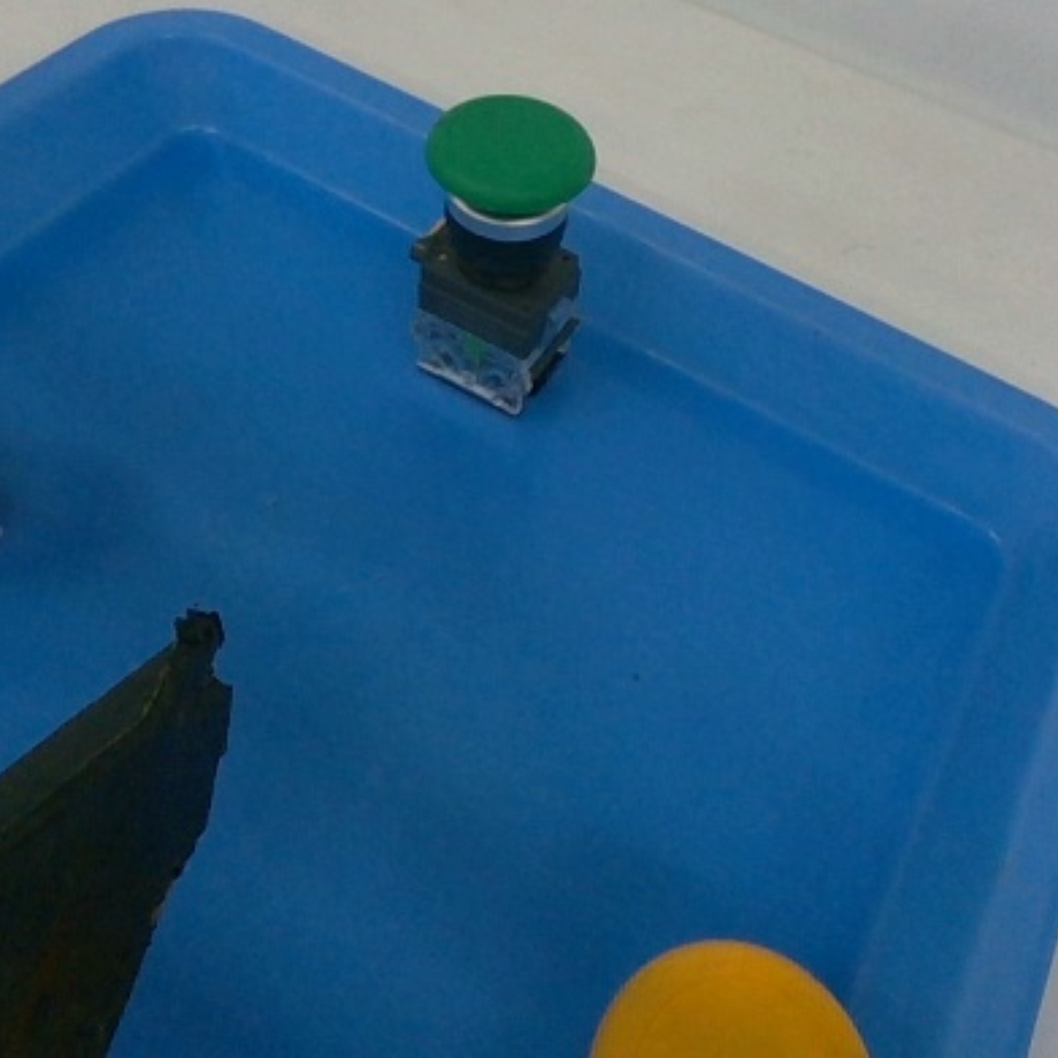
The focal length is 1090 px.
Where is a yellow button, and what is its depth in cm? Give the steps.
Position in the image: (729, 1005)
Edges: (615, 998), (837, 998)
Size in the image = 837 − 615 = 222 px
Actual size ≈ 3.0 cm
Depth = focal length × actual size ÷ size in the image = 1090 × 3.0 ÷ 222 = 14.7 cm
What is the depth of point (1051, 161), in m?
0.401
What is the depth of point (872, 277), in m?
0.346
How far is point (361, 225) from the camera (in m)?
0.329
